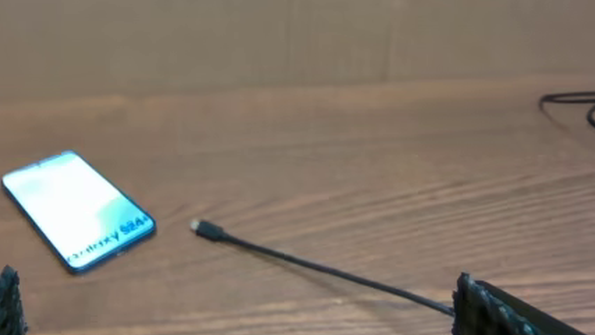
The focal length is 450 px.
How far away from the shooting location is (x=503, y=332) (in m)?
0.085

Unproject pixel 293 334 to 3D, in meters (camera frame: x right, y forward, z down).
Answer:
(-0.004, 0.298, 0.106)

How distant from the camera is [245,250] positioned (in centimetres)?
35.7

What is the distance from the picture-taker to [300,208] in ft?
1.335

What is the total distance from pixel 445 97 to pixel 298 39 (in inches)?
8.34

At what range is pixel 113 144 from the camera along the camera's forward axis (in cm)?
47.5

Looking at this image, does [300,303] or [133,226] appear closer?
[300,303]

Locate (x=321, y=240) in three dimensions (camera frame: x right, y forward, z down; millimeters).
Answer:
(18, 374, 58)

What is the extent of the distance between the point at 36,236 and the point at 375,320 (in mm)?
268

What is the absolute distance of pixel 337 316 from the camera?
12.33 inches

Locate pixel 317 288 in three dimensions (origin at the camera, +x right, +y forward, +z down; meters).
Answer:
(0.012, 0.331, 0.085)

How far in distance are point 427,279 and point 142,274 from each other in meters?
0.207

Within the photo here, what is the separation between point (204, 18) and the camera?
0.569 m

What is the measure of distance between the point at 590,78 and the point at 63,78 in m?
0.755

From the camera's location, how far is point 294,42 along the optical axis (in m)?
0.616

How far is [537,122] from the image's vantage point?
582 millimetres

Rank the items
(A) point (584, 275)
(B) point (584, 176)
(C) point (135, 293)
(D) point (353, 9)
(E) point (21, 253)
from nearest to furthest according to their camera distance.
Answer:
(C) point (135, 293) → (E) point (21, 253) → (A) point (584, 275) → (B) point (584, 176) → (D) point (353, 9)

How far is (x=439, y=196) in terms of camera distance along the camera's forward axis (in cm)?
43.7

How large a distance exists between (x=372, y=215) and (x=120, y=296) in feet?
0.709

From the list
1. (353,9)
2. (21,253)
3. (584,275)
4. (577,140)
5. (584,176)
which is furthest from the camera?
(353,9)

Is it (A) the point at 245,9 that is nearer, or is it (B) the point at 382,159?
(B) the point at 382,159

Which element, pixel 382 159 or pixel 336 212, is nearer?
pixel 336 212

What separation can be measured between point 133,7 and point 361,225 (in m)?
0.389
